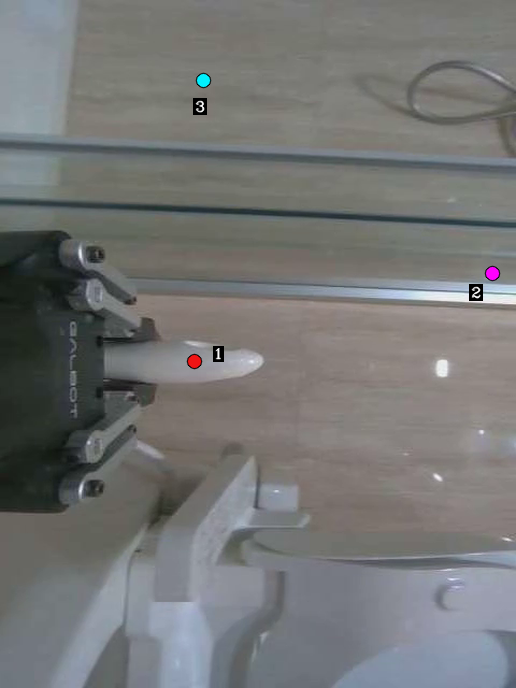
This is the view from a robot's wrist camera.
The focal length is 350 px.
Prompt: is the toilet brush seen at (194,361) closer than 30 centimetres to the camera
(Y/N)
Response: Y

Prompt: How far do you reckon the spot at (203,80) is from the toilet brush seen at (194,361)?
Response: Around 88.4 centimetres.

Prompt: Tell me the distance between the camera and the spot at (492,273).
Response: Close to 74.8 centimetres.

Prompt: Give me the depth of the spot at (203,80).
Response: Approximately 80.0 centimetres.

